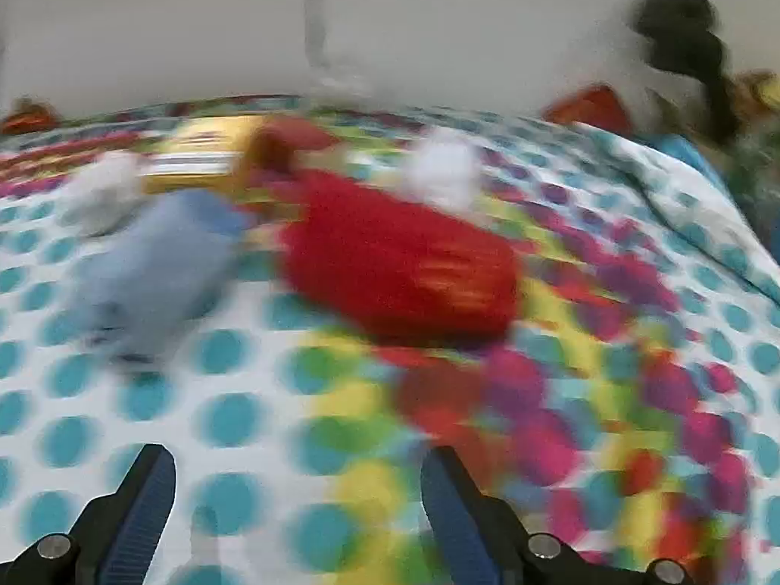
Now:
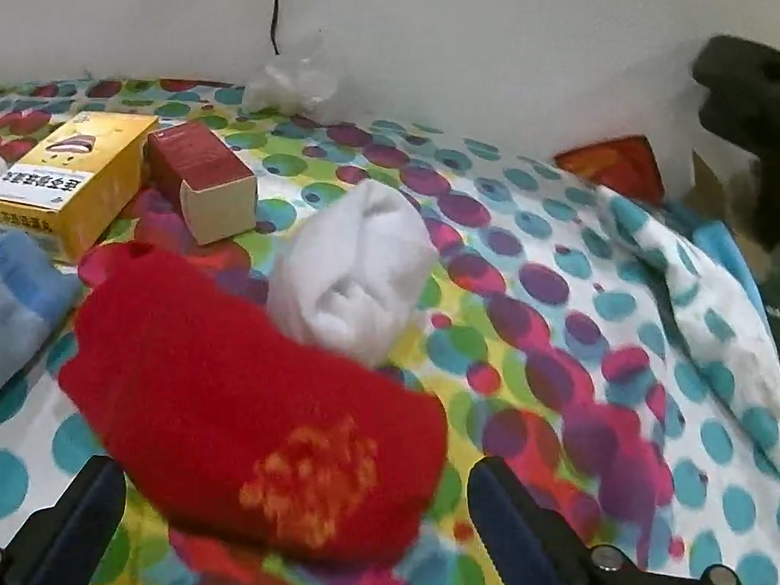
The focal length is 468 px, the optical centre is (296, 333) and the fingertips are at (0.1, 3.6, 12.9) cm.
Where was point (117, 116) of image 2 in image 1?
[222, 118]
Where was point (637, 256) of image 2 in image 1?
[617, 169]
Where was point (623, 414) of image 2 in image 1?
[630, 260]
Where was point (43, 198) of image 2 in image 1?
[209, 169]
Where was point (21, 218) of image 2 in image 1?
[189, 185]
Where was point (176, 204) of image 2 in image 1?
[287, 173]
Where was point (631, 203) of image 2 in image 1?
[603, 130]
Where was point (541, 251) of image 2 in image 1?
[547, 175]
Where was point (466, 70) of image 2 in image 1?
[463, 59]
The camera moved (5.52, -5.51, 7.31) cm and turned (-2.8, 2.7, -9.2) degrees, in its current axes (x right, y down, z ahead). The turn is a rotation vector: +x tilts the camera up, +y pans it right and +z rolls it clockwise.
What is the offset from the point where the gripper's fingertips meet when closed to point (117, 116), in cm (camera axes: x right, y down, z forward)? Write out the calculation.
In image 1: (222, 118)
Lens distortion: too large to triangulate
Estimated depth ≈ 21.0 cm
Right of the camera ≈ -9.3 cm
Down from the camera ≈ -11.2 cm
From the fingertips = (right, down, depth) - fingertips = (-9.3, -11.2, 21.0) - (0.1, 3.6, 12.9) = (-9.4, -14.8, 8.1) cm
Between the fingers? no
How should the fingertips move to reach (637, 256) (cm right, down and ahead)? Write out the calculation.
In image 1: (617, 169)
Lens distortion: too large to triangulate
Estimated depth ≈ 21.1 cm
Right of the camera ≈ 19.3 cm
Down from the camera ≈ -4.4 cm
From the fingertips = (right, down, depth) - fingertips = (19.3, -4.4, 21.1) - (0.1, 3.6, 12.9) = (19.2, -8.0, 8.2) cm
Between the fingers? no
